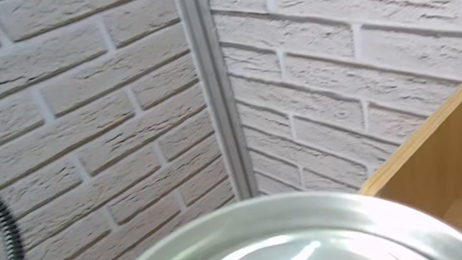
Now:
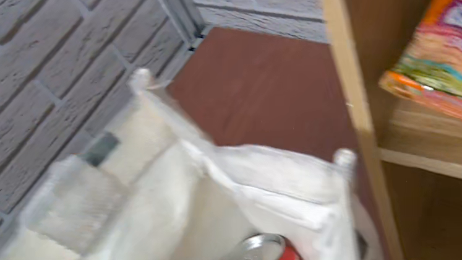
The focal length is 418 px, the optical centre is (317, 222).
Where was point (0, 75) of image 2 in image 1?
[109, 245]
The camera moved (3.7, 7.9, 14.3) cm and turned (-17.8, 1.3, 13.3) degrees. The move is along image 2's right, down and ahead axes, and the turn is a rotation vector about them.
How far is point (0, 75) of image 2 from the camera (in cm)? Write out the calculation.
In image 1: (109, 245)
Lens distortion: small, but non-square pixels can throw off triangulation
Depth by eye ~ 52.7 cm
